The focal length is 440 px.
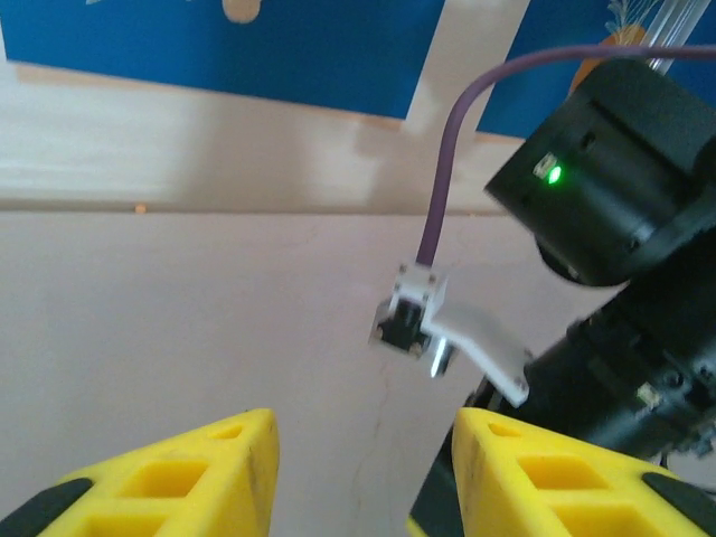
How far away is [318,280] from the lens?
1.496 feet

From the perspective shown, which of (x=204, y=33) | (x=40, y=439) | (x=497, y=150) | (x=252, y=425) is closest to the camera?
(x=252, y=425)

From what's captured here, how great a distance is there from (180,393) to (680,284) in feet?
0.963

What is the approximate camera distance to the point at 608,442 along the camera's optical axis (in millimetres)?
164

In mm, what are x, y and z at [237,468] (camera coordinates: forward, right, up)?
(68, -19, -31)

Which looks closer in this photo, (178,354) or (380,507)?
(380,507)

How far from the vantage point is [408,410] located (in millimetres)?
348

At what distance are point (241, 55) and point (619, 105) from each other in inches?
15.75

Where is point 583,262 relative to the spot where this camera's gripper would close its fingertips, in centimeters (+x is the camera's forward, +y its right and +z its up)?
(6.7, 8.1, 3.7)

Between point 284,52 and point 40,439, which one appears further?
point 284,52

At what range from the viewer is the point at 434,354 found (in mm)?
200

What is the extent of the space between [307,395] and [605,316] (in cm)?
22.3

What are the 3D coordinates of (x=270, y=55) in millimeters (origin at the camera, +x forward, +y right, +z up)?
(458, -93, 222)

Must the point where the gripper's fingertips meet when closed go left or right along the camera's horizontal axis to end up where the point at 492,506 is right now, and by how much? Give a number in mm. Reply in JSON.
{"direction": "right", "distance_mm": 20}

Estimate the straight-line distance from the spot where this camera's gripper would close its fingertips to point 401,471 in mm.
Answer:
235

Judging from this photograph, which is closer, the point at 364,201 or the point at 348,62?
the point at 348,62

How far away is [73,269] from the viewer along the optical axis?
374 mm

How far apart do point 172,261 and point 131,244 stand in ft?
0.148

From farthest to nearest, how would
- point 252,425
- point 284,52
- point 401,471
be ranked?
point 284,52, point 401,471, point 252,425

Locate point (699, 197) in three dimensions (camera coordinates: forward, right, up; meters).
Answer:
(0.140, 0.110, 0.023)

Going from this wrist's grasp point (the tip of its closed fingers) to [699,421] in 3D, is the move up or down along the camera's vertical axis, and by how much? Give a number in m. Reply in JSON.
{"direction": "down", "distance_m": 0.019}

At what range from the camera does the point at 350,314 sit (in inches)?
16.70

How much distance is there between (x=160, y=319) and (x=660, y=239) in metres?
0.338

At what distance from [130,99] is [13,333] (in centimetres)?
24.3

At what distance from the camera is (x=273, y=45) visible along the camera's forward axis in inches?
17.84

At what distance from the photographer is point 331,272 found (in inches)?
18.68

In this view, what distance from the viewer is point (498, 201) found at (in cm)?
17.1
